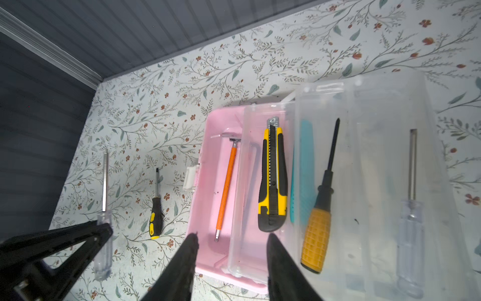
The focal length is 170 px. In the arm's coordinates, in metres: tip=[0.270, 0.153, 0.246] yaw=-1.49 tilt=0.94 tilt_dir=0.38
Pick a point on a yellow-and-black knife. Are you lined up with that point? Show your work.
Yellow-and-black knife: pixel (273, 193)
Where the gripper would land if lowered straight down: (280, 230)
Offset right in the image ≈ 0.007 m (measured in the arm's xy plane; from this camera angle, the point appears left of the landing spot)
Offset up in the image ≈ 0.046 m
Image right, in the arm's axes = (cos(yaw), sin(yaw)) = (cos(-1.49), sin(-1.49)) = (0.081, -0.997)
Image up, in the arm's axes = (-sin(yaw), cos(yaw)) = (0.997, 0.081)
Move = offset right · image right + offset up · image up = 0.007 · (0.081, -0.997) + 0.046 · (0.997, 0.081) = (0.046, -0.003) m
New position = tip + move = (0.270, 0.153) + (0.046, -0.003) = (0.316, 0.150) m
Distance to move = √(0.046² + (-0.003)²) = 0.046 m
Lined up (within 0.02 m)? 0.046 ≥ 0.02, so no
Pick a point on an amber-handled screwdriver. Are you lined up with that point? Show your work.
Amber-handled screwdriver: pixel (316, 236)
Where the gripper would land if lowered straight down: (280, 230)
Offset right in the image ≈ 0.050 m
Offset up in the image ≈ -0.002 m
Image right, in the arm's axes = (cos(yaw), sin(yaw)) = (cos(-1.49), sin(-1.49)) = (0.081, -0.997)
Image up, in the arm's axes = (-sin(yaw), cos(yaw)) = (0.997, 0.081)
Move = offset right · image right + offset up · image up = 0.050 · (0.081, -0.997) + (-0.002) · (0.997, 0.081) = (0.002, -0.050) m
New position = tip + move = (0.270, 0.153) + (0.002, -0.050) = (0.272, 0.103) m
Distance to move = √(0.002² + (-0.050)²) = 0.050 m
Lined up (within 0.02 m)? 0.050 ≥ 0.02, so no
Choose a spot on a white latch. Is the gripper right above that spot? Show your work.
White latch: pixel (188, 185)
Where the gripper would land if lowered straight down: (280, 230)
Offset right in the image ≈ -0.172 m
Offset up in the image ≈ 0.081 m
Image right, in the arm's axes = (cos(yaw), sin(yaw)) = (cos(-1.49), sin(-1.49)) = (0.081, -0.997)
Image up, in the arm's axes = (-sin(yaw), cos(yaw)) = (0.997, 0.081)
Move = offset right · image right + offset up · image up = -0.172 · (0.081, -0.997) + 0.081 · (0.997, 0.081) = (0.067, 0.178) m
New position = tip + move = (0.270, 0.153) + (0.067, 0.178) = (0.337, 0.331) m
Distance to move = √(0.067² + 0.178²) = 0.190 m
Lined up (within 0.02 m)? 0.190 ≥ 0.02, so no
